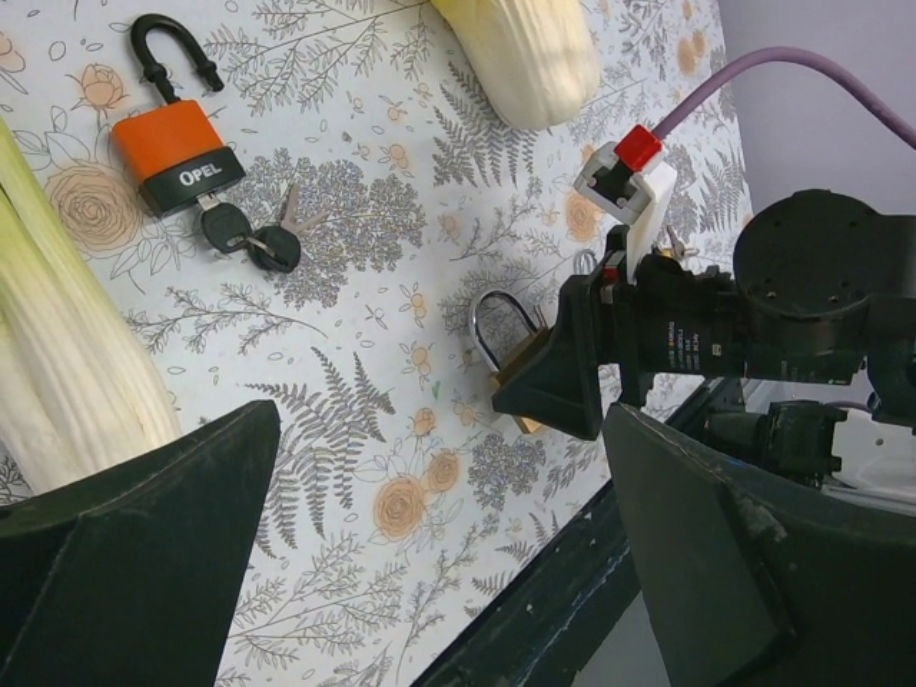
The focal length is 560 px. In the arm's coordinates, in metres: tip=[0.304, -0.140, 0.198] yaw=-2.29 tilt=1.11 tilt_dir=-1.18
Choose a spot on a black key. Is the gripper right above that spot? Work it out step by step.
Black key: pixel (223, 222)
Going straight down, the gripper lands at: (209, 397)
Error right in the image ~ -0.003 m
Error up in the image ~ 0.085 m
Image right, in the arm's axes = (cos(yaw), sin(yaw)) = (cos(-2.29), sin(-2.29)) = (-0.659, -0.752)
Image up, in the arm's axes = (-sin(yaw), cos(yaw)) = (0.752, -0.659)
Move = error right * image right + error up * image up = -0.003 * (-0.659, -0.752) + 0.085 * (0.752, -0.659) = (0.066, -0.054) m
Goal = tip + move = (0.304, -0.140) + (0.066, -0.054) = (0.370, -0.194) m
Length of the move = sqrt(0.066**2 + (-0.054)**2) = 0.085 m
Lined up (within 0.02 m)? 0.085 >= 0.02, so no
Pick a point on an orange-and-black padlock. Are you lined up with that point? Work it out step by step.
Orange-and-black padlock: pixel (179, 161)
Going straight down, the gripper lands at: (209, 397)
Error right in the image ~ -0.025 m
Error up in the image ~ 0.108 m
Image right, in the arm's axes = (cos(yaw), sin(yaw)) = (cos(-2.29), sin(-2.29)) = (-0.659, -0.752)
Image up, in the arm's axes = (-sin(yaw), cos(yaw)) = (0.752, -0.659)
Move = error right * image right + error up * image up = -0.025 * (-0.659, -0.752) + 0.108 * (0.752, -0.659) = (0.098, -0.052) m
Goal = tip + move = (0.304, -0.140) + (0.098, -0.052) = (0.402, -0.192) m
Length of the move = sqrt(0.098**2 + (-0.052)**2) = 0.111 m
Lined up (within 0.02 m)? 0.111 >= 0.02, so no
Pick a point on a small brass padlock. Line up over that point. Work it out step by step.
Small brass padlock: pixel (501, 371)
Going straight down, the gripper lands at: (209, 397)
Error right in the image ~ 0.187 m
Error up in the image ~ 0.015 m
Image right, in the arm's axes = (cos(yaw), sin(yaw)) = (cos(-2.29), sin(-2.29)) = (-0.659, -0.752)
Image up, in the arm's axes = (-sin(yaw), cos(yaw)) = (0.752, -0.659)
Move = error right * image right + error up * image up = 0.187 * (-0.659, -0.752) + 0.015 * (0.752, -0.659) = (-0.112, -0.151) m
Goal = tip + move = (0.304, -0.140) + (-0.112, -0.151) = (0.192, -0.291) m
Length of the move = sqrt((-0.112)**2 + (-0.151)**2) = 0.188 m
Lined up before the move (within 0.02 m)? 0.188 >= 0.02, so no
